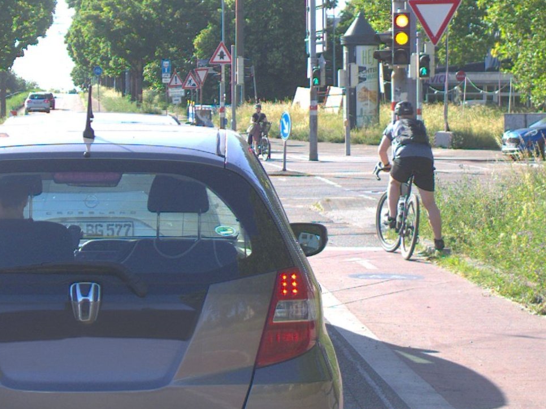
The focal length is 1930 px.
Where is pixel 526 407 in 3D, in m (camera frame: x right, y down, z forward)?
(1.38, 1.10, 10.66)

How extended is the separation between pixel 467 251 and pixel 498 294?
151 inches

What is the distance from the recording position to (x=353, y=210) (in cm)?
3126

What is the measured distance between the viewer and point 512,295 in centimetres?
1709

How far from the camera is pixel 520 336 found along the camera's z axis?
14142 millimetres

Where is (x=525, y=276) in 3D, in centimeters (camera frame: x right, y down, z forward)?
(230, 65, 1783)

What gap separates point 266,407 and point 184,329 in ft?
1.14

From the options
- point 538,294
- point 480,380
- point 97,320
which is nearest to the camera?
point 97,320

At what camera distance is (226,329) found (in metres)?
5.98

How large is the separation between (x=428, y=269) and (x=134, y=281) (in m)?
12.6

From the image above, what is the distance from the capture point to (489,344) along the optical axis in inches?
536

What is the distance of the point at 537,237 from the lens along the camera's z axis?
643 inches

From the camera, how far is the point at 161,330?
594cm

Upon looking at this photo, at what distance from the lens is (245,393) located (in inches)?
234

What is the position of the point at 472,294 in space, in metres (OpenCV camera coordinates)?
(1.77, 0.79, 17.30)

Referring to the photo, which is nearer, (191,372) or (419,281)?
(191,372)

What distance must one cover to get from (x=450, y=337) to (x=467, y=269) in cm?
586

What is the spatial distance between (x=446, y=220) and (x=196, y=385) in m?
17.1

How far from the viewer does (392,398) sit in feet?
35.9

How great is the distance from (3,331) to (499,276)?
42.5 feet

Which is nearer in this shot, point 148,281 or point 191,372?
point 191,372

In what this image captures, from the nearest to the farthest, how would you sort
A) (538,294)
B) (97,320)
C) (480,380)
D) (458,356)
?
(97,320)
(480,380)
(458,356)
(538,294)

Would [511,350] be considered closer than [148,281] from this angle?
No
